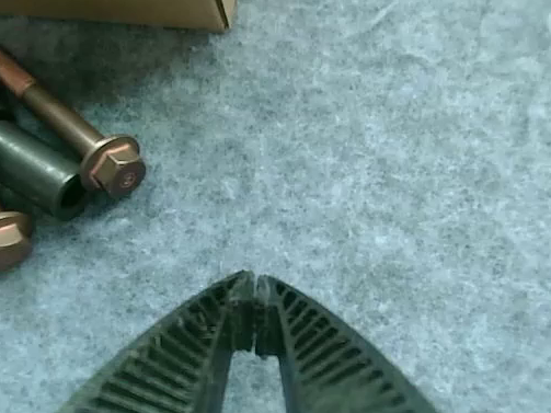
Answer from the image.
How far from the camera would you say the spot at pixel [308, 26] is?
16.2 cm.

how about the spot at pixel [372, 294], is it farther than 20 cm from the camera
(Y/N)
N.

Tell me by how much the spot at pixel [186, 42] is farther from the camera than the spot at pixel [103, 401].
8.1 cm.

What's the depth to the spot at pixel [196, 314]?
11.0 cm.

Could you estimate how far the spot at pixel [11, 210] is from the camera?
16.0 cm.

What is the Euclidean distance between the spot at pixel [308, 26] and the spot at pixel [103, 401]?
12.6 cm.

